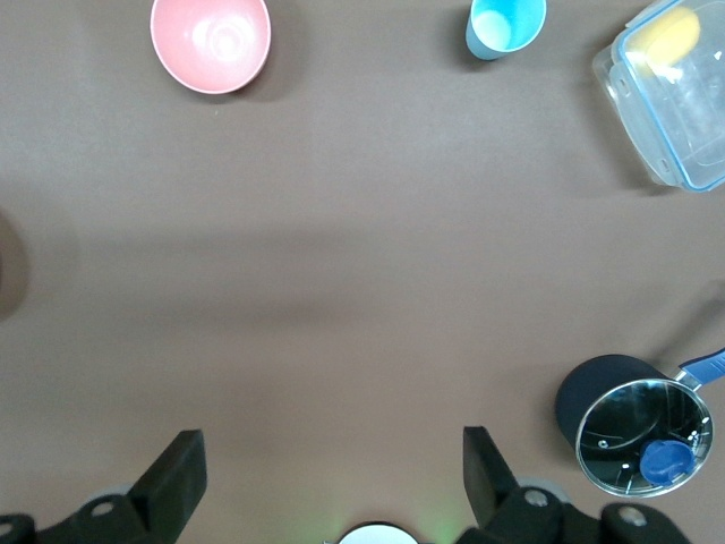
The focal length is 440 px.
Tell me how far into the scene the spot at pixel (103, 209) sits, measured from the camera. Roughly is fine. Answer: 60cm
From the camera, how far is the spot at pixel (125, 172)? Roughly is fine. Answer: 59cm
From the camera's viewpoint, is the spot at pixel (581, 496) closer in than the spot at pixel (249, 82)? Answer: No
